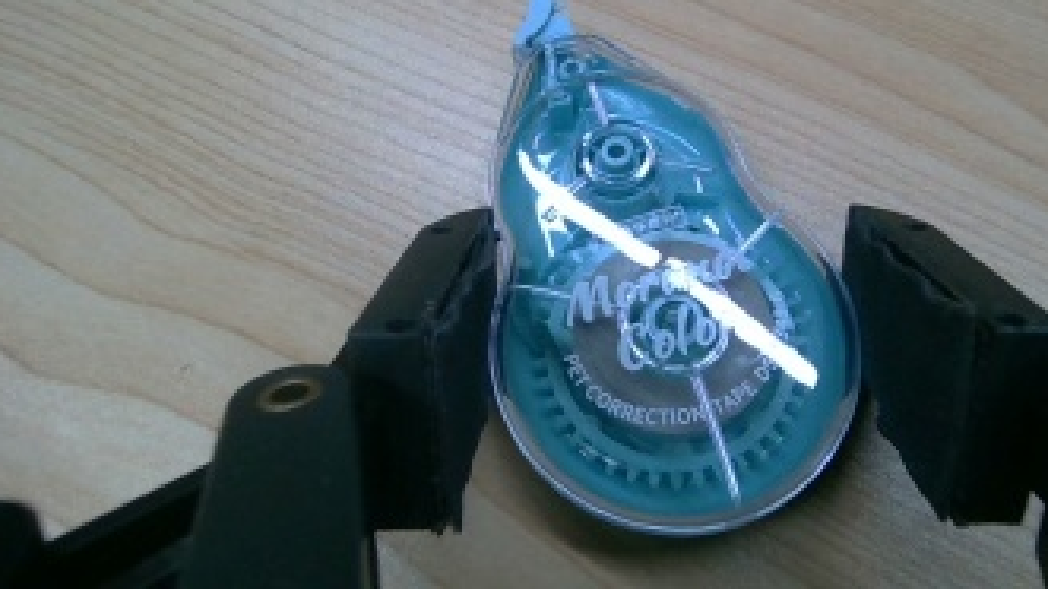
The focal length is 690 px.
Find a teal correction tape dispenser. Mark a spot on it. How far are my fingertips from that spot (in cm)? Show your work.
Where the fingertips would meet: at (664, 248), depth ~ 11.2 cm
Teal correction tape dispenser: at (672, 346), depth ~ 8.0 cm
Forward = object depth - fingertip depth = 8.0 - 11.2 = -3.2 cm
Right of the fingertips ~ -0.2 cm
Down from the fingertips ~ 1.0 cm
Distance = sqrt(forward**2 + right**2 + down**2) = sqrt((-3.2)**2 + (-0.2)**2 + 1.0**2) = 3.4 cm
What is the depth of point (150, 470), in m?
0.10
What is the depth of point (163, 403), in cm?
10.5
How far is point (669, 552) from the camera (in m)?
0.08
